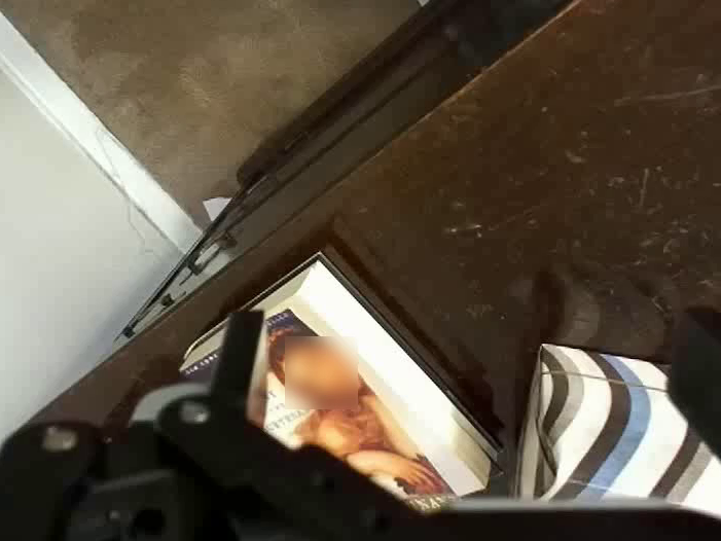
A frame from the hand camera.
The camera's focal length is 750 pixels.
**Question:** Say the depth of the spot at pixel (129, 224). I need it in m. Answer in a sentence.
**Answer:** The depth is 1.37 m.

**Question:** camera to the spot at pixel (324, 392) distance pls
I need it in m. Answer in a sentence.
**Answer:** I'd estimate 0.53 m.

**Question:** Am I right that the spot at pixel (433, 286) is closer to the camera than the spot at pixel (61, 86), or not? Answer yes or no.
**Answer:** yes

